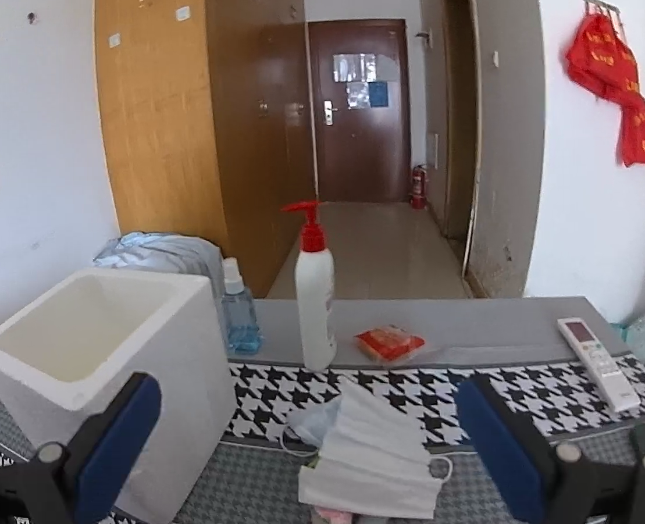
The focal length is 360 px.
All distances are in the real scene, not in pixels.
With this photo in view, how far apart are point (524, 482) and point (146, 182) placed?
5.456ft

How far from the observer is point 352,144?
12.074ft

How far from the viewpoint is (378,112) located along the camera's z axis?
11.509 ft

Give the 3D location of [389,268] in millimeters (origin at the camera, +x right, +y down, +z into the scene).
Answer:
(455, 46, 2379)

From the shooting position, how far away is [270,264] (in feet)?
7.173

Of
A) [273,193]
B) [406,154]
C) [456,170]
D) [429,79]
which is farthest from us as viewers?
[406,154]

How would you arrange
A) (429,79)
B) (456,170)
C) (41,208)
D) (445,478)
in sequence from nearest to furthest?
(445,478)
(41,208)
(456,170)
(429,79)

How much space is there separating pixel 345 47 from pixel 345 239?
6.879ft

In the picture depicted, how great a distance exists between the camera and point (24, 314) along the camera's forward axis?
0.247m

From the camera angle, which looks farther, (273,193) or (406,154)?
(406,154)

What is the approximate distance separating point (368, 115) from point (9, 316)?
11.637 feet

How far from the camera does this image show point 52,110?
40.11 inches

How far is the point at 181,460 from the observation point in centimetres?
24.8

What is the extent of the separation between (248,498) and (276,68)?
2.486 metres

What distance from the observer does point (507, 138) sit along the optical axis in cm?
142.3

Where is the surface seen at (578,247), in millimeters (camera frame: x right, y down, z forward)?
(1058, -69, 1194)

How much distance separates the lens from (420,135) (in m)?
3.546

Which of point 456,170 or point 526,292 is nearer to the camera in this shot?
point 526,292

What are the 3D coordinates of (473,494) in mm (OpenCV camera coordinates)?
(136, 203, 245)

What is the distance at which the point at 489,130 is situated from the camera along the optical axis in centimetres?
165.8

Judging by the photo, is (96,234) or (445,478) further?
(96,234)

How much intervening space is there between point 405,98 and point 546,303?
3431 mm

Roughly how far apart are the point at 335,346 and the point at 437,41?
3.047m
